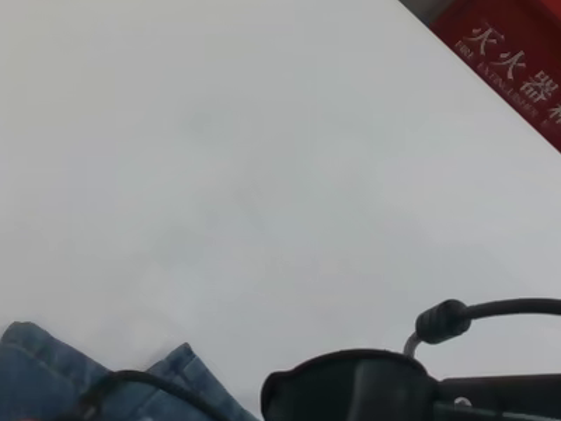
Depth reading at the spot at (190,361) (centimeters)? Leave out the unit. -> 52.5
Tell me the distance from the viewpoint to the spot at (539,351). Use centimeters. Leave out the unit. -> 66.7
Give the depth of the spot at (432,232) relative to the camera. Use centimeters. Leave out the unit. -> 67.1
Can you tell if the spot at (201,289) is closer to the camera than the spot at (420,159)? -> yes
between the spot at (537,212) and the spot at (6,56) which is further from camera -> spot at (537,212)
